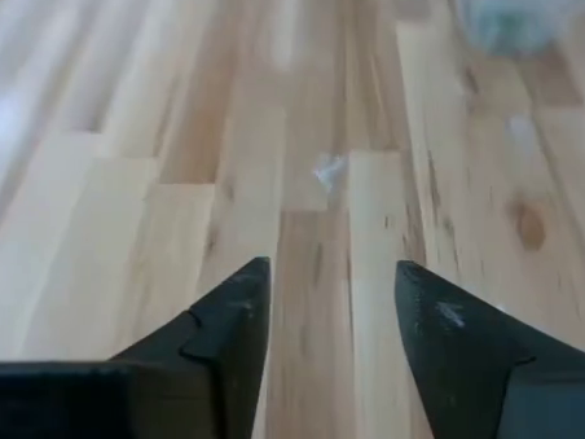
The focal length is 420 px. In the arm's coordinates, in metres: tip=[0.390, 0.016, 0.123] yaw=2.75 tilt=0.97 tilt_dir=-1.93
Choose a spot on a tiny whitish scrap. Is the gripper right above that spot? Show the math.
Tiny whitish scrap: pixel (329, 171)
Going straight down, the gripper lands at: (334, 389)
Error right in the picture ~ 0.004 m
Error up in the picture ~ 0.136 m
Picture right, in the arm's axes = (cos(yaw), sin(yaw)) = (cos(2.75), sin(2.75)) = (-0.924, 0.382)
Picture up, in the arm's axes = (-sin(yaw), cos(yaw)) = (-0.382, -0.924)
Move = error right * picture right + error up * picture up = 0.004 * (-0.924, 0.382) + 0.136 * (-0.382, -0.924) = (-0.056, -0.124) m
New position = tip + move = (0.390, 0.016) + (-0.056, -0.124) = (0.334, -0.108) m
Distance to move = sqrt((-0.056)**2 + (-0.124)**2) = 0.136 m
Lined up (within 0.02 m)? 0.136 >= 0.02, so no
